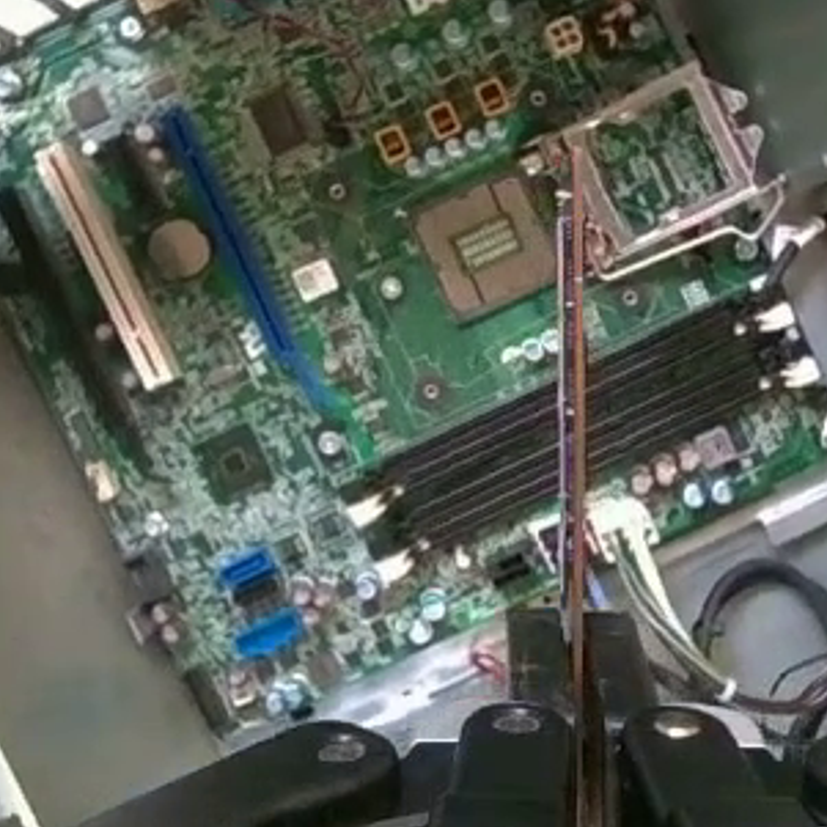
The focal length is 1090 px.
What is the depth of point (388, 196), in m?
0.368
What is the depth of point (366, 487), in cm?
36.0
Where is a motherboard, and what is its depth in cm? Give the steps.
Position in the image: (259, 223)
Opposite edges: (53, 408), (739, 106)
Size in the image = √((739 - 53)² + (408 - 106)²) = 750 px
True size ≈ 25.0 cm
Depth = focal length × true size / size in the image = 1090 × 25.0 / 750 = 36.3 cm
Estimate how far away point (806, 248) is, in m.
0.382
